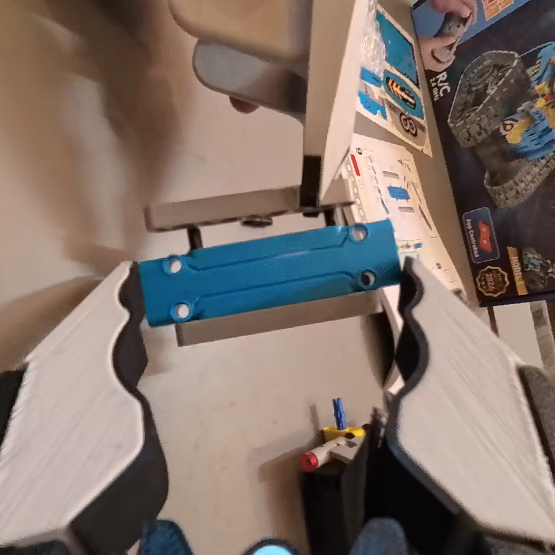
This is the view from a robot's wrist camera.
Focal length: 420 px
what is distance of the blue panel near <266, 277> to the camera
13.9 centimetres
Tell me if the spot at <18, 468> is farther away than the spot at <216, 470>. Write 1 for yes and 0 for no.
0
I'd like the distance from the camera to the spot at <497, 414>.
7.6 centimetres
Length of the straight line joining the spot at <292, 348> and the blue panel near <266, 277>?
9.4 centimetres
